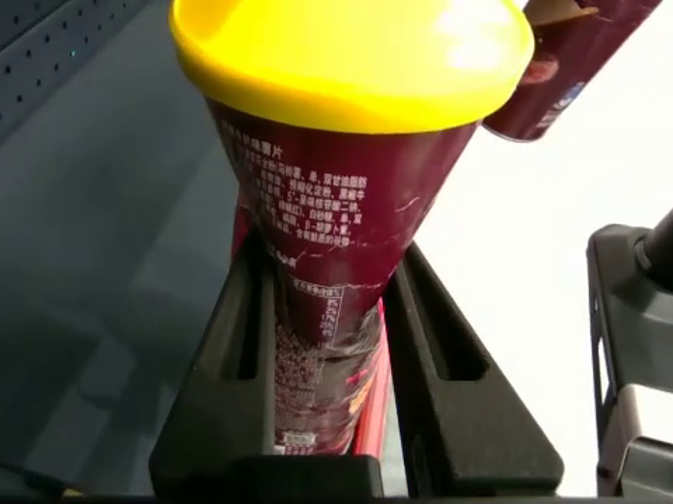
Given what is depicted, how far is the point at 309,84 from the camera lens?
0.064 m

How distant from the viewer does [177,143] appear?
359 millimetres

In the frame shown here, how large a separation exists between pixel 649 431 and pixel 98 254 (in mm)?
455

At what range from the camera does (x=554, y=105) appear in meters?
0.317

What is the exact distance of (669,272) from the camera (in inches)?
19.47

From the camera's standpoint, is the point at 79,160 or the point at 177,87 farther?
the point at 177,87

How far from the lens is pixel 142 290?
10.61 inches

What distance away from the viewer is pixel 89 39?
1.353ft

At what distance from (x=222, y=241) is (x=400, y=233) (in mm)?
231

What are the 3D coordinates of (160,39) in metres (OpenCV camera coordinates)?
(-0.177, -0.213, 0.456)

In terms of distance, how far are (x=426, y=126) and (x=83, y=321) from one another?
0.247m

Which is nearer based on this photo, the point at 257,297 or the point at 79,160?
the point at 257,297

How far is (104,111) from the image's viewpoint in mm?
370

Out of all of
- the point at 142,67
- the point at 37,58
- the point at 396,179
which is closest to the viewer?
the point at 396,179

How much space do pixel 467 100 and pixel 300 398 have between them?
9.7 centimetres

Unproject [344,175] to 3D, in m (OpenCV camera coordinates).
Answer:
(0.001, -0.012, 0.076)

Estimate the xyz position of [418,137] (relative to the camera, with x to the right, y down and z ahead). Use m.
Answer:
(0.012, -0.017, 0.071)

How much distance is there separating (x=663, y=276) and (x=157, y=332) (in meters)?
0.494

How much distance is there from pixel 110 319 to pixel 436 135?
0.783 ft

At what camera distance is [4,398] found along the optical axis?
0.708 feet

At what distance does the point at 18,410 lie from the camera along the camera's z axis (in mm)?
213

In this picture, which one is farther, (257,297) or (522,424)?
(257,297)

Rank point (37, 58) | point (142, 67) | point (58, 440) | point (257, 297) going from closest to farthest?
1. point (257, 297)
2. point (58, 440)
3. point (37, 58)
4. point (142, 67)
